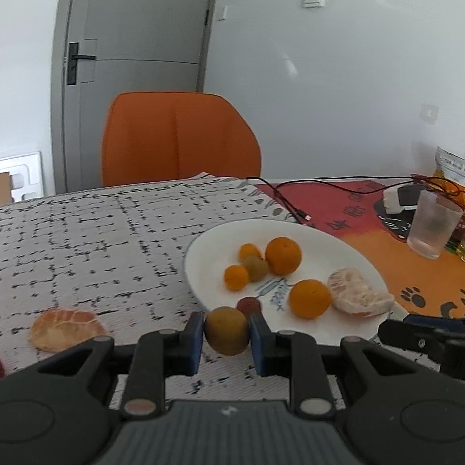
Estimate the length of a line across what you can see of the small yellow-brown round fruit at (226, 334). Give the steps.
Actual size ~ 2.3 cm
Edges: (226, 306), (226, 355)
Size in pixels = 355 - 306 = 49 px
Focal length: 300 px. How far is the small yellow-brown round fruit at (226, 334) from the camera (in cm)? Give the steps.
Distance from the camera = focal length * actual size / size in pixels = 300 * 2.3 / 49 = 14.1 cm
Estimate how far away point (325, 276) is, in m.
0.331
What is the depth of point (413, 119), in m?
0.675
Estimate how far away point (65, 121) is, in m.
1.330
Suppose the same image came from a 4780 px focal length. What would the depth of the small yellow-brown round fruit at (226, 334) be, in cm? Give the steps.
Distance from the camera = focal length * actual size / size in pixels = 4780 * 2.3 / 49 = 224.4 cm
